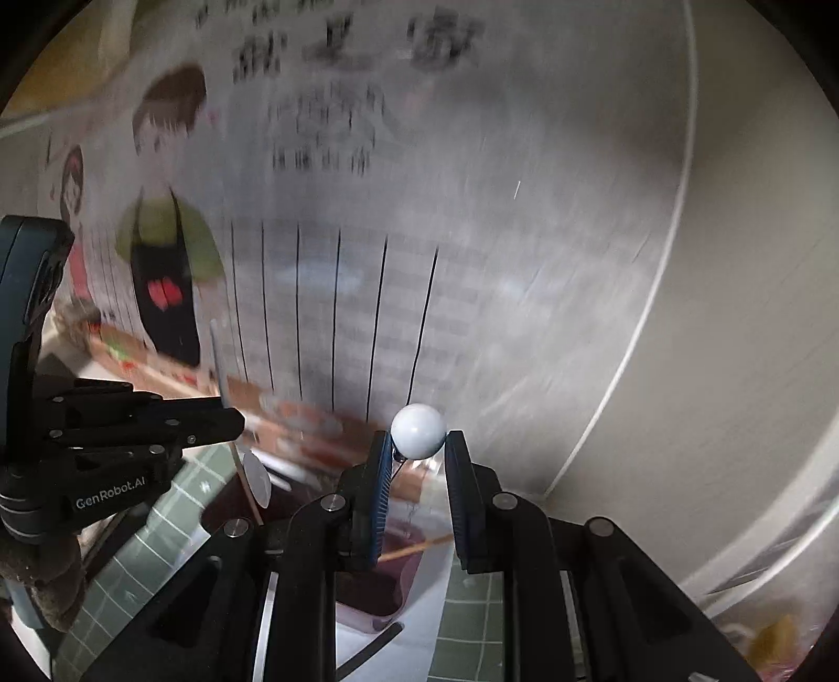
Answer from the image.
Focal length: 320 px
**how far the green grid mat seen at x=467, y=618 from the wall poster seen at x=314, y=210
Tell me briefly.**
Just about 42.1 centimeters.

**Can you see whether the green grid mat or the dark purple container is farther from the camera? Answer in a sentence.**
The farther one is the green grid mat.

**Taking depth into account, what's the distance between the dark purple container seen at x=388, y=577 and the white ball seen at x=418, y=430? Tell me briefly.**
18.7 centimeters

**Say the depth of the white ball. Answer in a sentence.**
It's roughly 11.6 centimeters from the lens.

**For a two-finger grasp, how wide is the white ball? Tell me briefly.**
Just about 2.1 centimeters.

